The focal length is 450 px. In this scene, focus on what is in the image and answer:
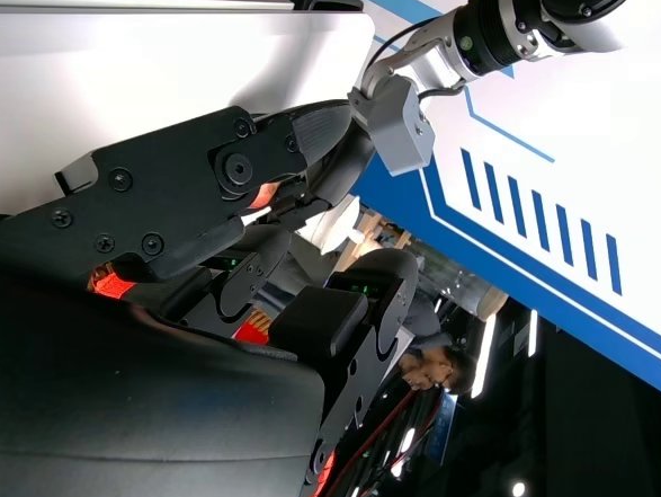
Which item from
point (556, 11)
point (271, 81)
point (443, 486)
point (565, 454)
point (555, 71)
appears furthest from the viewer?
point (443, 486)

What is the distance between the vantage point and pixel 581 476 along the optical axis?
292.3 centimetres

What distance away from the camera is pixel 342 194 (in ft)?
1.450

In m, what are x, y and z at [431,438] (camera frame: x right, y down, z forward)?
(1.003, 1.888, 4.404)

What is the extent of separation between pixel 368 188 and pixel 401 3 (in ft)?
1.505

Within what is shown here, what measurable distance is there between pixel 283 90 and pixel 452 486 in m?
4.450

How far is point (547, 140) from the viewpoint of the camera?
3.133ft

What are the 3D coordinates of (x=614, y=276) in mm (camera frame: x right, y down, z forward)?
(664, 66, 1039)

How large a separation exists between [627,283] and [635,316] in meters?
0.092

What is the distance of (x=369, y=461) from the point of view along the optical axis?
463.2cm

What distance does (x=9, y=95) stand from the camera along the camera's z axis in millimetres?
196

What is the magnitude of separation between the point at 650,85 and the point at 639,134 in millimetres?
93

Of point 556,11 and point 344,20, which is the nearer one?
point 556,11

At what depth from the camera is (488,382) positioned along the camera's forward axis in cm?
448.1

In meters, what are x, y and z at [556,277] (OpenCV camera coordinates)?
(0.563, 0.073, 1.107)

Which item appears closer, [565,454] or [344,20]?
[344,20]

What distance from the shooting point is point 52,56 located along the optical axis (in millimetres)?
202

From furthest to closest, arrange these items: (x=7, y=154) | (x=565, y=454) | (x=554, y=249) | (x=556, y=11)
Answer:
(x=565, y=454) > (x=554, y=249) > (x=556, y=11) > (x=7, y=154)

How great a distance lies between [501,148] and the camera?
39.58 inches

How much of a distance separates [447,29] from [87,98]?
0.990ft

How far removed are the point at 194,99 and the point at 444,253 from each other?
3.282ft

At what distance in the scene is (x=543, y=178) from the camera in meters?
1.001

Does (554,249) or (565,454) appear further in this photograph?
(565,454)
